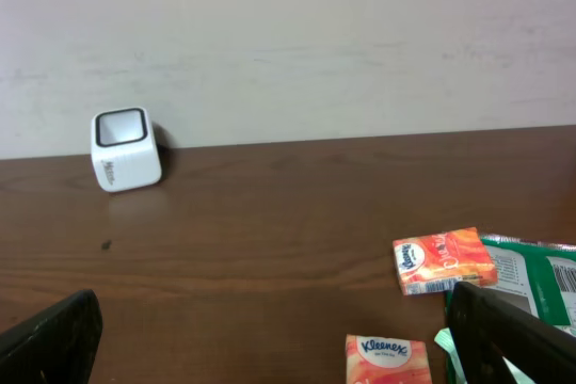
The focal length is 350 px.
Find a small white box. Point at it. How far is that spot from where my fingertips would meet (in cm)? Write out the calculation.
Where the fingertips would meet: at (267, 317), depth ≈ 9.5 cm
Small white box: at (126, 149), depth ≈ 47.8 cm
Ahead = object depth − fingertip depth = 47.8 − 9.5 = 38.3 cm
Right of the fingertips ≈ -19.6 cm
Down from the fingertips ≈ -9.1 cm
Straight-line distance = √(ahead² + right² + down²) = √(38.3² + (-19.6)² + (-9.1)²) = 44.0 cm
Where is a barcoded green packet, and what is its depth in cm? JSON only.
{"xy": [559, 278], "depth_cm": 29.1}
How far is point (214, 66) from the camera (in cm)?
55.4
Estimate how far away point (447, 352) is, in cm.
25.2
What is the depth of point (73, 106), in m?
0.585
